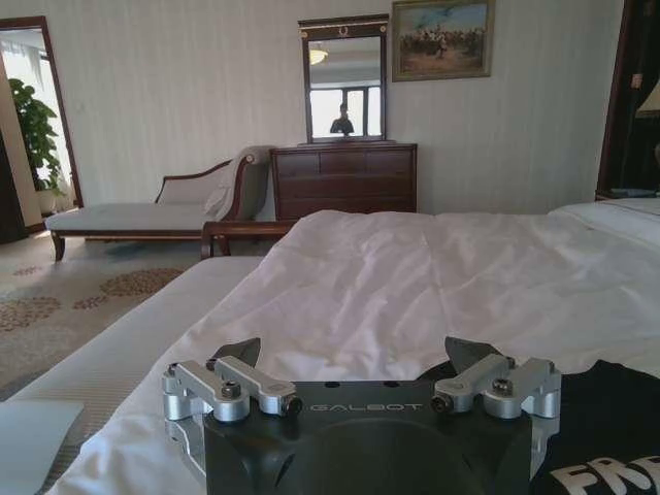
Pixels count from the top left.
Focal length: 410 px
The point at x=400, y=323 sits 2.4 ft from the camera.
The point at x=400, y=323 and the point at x=417, y=359 are 0.4 ft apart.
Of the point at x=607, y=364 and the point at x=352, y=253, the camera is farther from the point at x=352, y=253.
From the camera, the point at x=611, y=26 is more distant than the point at x=417, y=359 by 8.1 ft.
The distance from the point at x=309, y=128 to the point at x=352, y=253 is 8.3 ft.
